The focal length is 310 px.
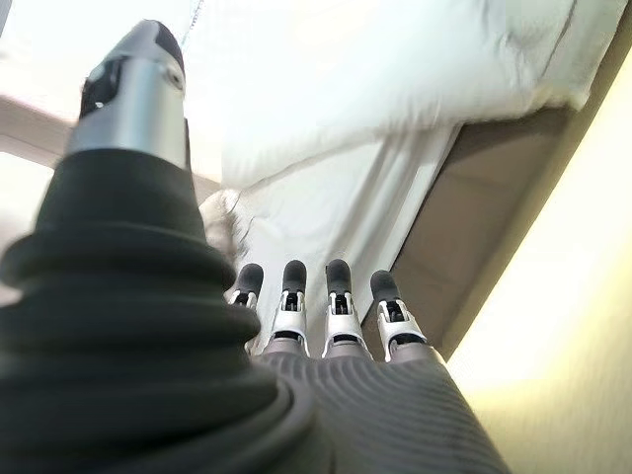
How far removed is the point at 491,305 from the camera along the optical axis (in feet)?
1.94

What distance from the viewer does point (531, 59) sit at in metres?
0.52

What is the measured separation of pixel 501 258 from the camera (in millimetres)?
557

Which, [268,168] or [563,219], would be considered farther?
[268,168]

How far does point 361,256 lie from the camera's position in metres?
0.68

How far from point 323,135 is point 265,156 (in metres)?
0.33

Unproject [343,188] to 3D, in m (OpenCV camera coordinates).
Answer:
(0.109, -0.072, 0.709)

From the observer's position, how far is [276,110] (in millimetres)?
1013

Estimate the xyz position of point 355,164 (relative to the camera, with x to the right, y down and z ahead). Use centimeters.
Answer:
(13.5, -12.5, 70.2)

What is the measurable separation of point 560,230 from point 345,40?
61.1 centimetres

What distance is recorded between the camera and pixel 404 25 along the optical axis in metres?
0.61

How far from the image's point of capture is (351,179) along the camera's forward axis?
2.278 feet

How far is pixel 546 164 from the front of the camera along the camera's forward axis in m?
0.53

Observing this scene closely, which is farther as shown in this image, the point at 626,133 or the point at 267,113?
the point at 267,113

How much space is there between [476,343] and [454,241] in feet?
0.66

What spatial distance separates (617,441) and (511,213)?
372mm

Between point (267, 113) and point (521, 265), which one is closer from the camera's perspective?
point (521, 265)

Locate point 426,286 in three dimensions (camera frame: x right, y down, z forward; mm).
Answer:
(262, 136, 628)

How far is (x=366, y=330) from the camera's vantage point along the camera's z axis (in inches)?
27.60

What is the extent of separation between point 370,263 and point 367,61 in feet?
1.42

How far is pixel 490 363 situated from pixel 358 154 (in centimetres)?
51.6
